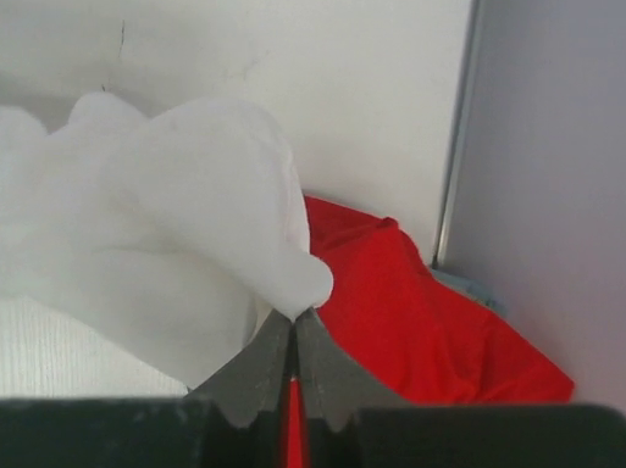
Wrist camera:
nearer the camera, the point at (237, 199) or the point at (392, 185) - the point at (237, 199)
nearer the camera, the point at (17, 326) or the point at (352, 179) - the point at (17, 326)
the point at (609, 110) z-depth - 37 cm
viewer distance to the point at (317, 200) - 36 cm
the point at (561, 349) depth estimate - 39 cm
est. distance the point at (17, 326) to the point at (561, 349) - 42 cm
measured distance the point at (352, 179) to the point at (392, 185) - 4 cm
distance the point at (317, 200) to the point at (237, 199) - 23 cm
